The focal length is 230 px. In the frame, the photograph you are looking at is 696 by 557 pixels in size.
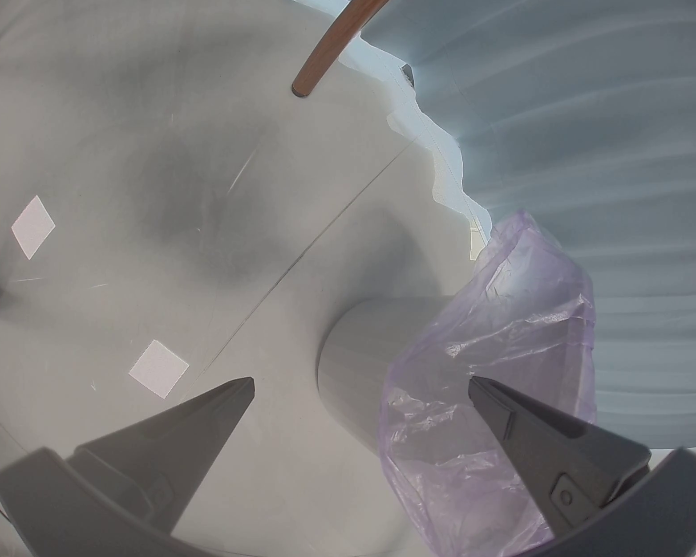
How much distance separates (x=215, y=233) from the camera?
0.682 feet

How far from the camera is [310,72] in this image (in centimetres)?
22.0

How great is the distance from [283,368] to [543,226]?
0.599m

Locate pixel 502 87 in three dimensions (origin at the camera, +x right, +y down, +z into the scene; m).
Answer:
(0.255, -0.315, 0.263)

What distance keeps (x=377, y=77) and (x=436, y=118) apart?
0.465ft

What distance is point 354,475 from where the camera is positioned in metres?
0.284

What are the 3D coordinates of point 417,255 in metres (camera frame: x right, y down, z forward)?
(0.119, -0.039, 0.386)

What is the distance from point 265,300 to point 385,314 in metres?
0.126

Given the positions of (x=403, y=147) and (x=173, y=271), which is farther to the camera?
(x=403, y=147)

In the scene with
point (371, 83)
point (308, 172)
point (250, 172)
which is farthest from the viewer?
point (371, 83)

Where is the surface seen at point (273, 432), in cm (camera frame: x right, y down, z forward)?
(-8.4, 17.3, 22.6)

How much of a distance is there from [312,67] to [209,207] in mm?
205

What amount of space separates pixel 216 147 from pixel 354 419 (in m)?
0.315

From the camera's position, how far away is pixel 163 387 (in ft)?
0.550

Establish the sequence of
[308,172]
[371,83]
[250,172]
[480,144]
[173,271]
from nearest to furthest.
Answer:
[173,271]
[250,172]
[308,172]
[371,83]
[480,144]

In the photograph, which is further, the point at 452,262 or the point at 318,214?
the point at 452,262

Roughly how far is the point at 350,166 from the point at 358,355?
0.249 metres

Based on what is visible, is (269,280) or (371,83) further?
(371,83)

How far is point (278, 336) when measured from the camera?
242mm

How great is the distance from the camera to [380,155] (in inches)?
13.52

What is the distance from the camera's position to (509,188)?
0.388 metres

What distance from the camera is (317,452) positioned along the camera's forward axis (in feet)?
0.837

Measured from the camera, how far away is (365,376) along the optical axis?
0.203 metres
